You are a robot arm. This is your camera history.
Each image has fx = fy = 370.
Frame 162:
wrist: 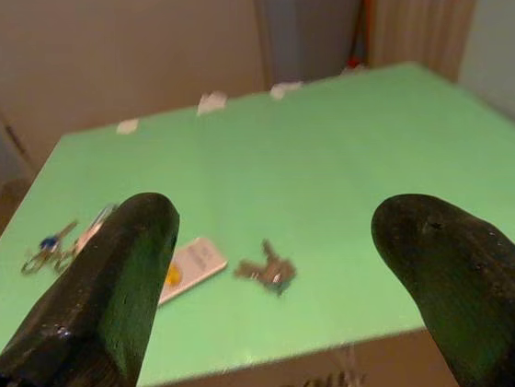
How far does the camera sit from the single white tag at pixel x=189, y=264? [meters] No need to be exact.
0.34 meters
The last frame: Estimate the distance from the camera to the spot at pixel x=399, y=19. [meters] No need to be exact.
0.83 meters
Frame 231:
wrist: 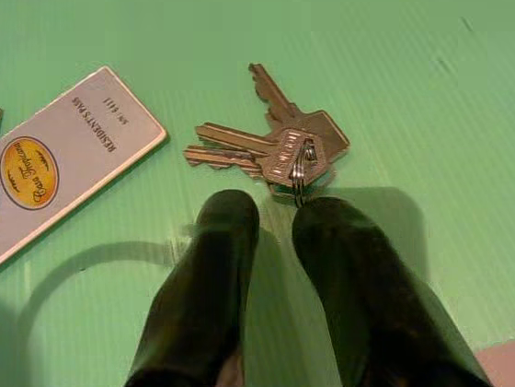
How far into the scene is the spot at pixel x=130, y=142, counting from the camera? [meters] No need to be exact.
0.13 meters
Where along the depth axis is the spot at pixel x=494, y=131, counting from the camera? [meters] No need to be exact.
0.12 meters
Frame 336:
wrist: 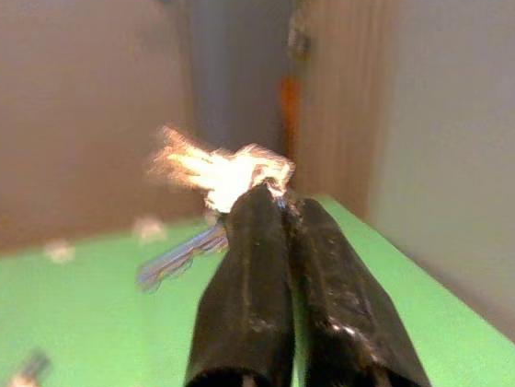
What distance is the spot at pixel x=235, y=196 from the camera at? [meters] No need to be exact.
0.12 meters
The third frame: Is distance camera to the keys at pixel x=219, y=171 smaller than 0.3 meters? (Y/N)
Y
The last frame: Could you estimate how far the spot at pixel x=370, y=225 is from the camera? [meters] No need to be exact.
0.61 meters
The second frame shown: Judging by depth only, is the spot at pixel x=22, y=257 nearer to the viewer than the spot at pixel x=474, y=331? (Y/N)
N
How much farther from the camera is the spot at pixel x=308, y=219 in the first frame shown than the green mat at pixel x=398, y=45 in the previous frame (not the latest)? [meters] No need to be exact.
0.24 meters
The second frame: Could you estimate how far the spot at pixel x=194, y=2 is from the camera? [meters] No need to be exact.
0.16 meters
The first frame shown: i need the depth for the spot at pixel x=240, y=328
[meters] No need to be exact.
0.29 meters
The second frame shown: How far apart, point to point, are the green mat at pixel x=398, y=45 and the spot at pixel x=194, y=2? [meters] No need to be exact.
0.09 meters
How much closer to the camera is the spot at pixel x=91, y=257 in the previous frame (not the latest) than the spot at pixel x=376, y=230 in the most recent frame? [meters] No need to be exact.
0.48 meters
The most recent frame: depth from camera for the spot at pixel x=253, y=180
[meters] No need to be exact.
0.13 meters
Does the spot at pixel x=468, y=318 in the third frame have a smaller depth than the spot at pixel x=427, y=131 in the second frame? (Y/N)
N
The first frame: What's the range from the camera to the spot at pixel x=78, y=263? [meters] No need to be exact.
0.07 meters
